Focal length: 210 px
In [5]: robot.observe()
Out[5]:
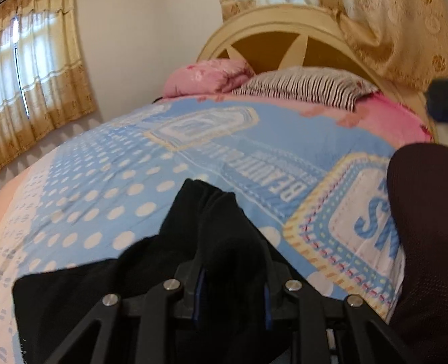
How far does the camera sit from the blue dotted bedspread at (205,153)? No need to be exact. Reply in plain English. The blue dotted bedspread at (205,153) appears at a camera distance of 16 in.
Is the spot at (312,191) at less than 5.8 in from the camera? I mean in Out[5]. No.
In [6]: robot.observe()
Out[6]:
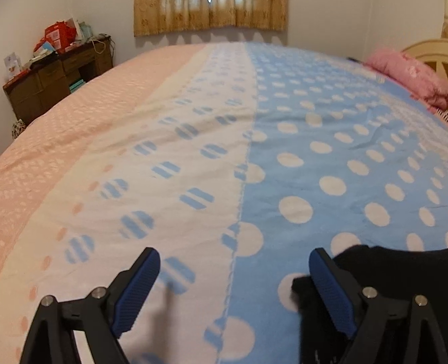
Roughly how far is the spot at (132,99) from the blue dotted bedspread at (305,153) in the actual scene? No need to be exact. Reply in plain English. Measured in 3D, the distance from the spot at (132,99) to the blue dotted bedspread at (305,153) is 14 in.
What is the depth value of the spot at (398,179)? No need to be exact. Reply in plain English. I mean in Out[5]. The picture puts the spot at (398,179) at a depth of 9 in.
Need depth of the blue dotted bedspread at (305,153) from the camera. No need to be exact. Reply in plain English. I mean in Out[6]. By my estimate, the blue dotted bedspread at (305,153) is 9 in from the camera.
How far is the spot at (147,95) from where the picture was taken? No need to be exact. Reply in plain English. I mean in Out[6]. Relative to the camera, the spot at (147,95) sits at a depth of 15 in.
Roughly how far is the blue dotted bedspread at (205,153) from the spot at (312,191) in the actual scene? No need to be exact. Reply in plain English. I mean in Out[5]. Straight-line distance, the blue dotted bedspread at (205,153) to the spot at (312,191): 9 in.
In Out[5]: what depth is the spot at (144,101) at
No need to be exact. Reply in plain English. The camera sees the spot at (144,101) at a depth of 84 in.
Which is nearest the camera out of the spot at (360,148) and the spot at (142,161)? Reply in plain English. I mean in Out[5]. Of the two, the spot at (360,148) and the spot at (142,161), the one nearest the camera is the spot at (360,148).
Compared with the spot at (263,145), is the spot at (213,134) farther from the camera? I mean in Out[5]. Yes.
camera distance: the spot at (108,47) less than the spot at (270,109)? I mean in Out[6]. No.
